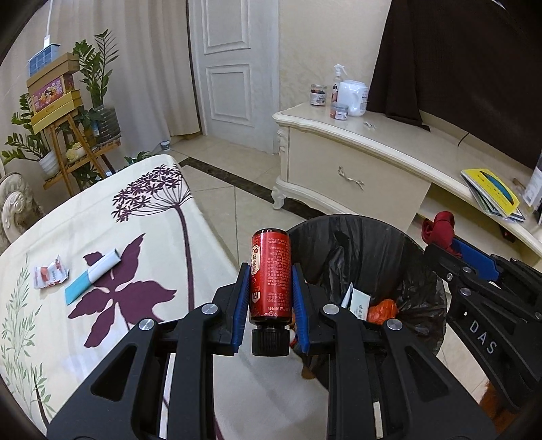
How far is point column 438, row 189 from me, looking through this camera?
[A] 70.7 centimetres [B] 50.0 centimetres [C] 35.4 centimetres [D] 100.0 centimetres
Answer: A
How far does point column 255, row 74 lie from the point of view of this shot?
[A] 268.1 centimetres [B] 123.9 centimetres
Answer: B
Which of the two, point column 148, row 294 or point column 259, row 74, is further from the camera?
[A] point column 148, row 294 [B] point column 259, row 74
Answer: B
